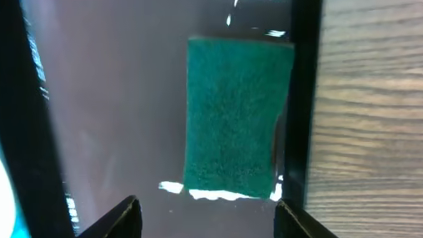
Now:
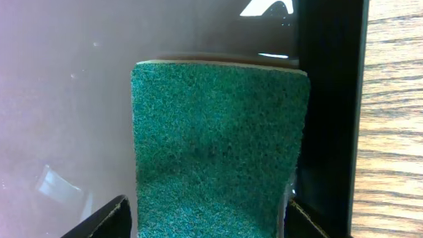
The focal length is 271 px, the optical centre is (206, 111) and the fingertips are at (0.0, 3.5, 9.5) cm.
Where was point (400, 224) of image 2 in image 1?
[355, 150]
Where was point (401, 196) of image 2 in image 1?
[357, 131]
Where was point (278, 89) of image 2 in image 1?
[274, 59]
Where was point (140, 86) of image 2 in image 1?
[193, 55]
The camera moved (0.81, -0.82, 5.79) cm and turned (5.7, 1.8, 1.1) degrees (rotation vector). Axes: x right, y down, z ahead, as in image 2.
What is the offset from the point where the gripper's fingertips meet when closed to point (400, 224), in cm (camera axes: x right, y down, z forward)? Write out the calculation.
Match in image 1: (355, 150)
Lens distortion: small
Without the rotation = (355, 150) rotated by (-5.7, -1.8, -1.1) degrees = (348, 174)
Shift in x = 348 − 400 = -52 px
Pixels from centre = 348 − 206 = 142 px
Depth = (focal length × move right − pixels from centre × move ahead) / shift = (271 × 0.81 − 142 × 5.79) / (-52) = (219.51 − 822.18) / (-52) = -602.67 / (-52) = 11.6 cm
Right of the camera = (x − centre x) × depth / focal length = (400 − 206) × 11.6 / 271 = 8.3 cm
Down from the camera = (y − centre y) × depth / focal length = (224 − 111) × 11.6 / 271 = 4.8 cm
Offset = (right, down, depth) − fingertips = (8.3, 4.8, 11.6) − (0.0, 3.5, 9.5) = (8.3, 1.3, 2.1) cm
Between the fingers? no
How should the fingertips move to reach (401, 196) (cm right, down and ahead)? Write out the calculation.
Match in image 1: (357, 131)
Lens distortion: small
Without the rotation = (357, 131) rotated by (-5.7, -1.8, -1.1) degrees = (348, 155)
Shift in x = 348 − 401 = -53 px
Pixels from centre = 348 − 206 = 142 px
Depth = (focal length × move right − pixels from centre × move ahead) / shift = (271 × 0.81 − 142 × 5.79) / (-53) = (219.51 − 822.18) / (-53) = -602.67 / (-53) = 11.4 cm
Right of the camera = (x − centre x) × depth / focal length = (401 − 206) × 11.4 / 271 = 8.2 cm
Down from the camera = (y − centre y) × depth / focal length = (196 − 111) × 11.4 / 271 = 3.6 cm
Offset = (right, down, depth) − fingertips = (8.2, 3.6, 11.4) − (0.0, 3.5, 9.5) = (8.2, 0.1, 1.9) cm
Between the fingers? no
